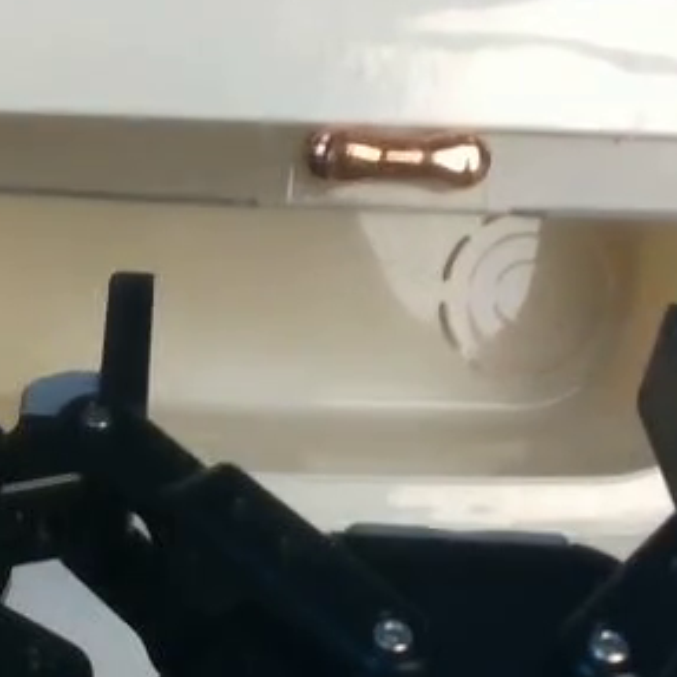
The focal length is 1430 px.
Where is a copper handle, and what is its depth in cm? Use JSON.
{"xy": [397, 161], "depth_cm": 34.4}
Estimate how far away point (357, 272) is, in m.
0.606
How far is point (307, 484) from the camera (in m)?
0.490
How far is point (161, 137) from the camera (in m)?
0.338
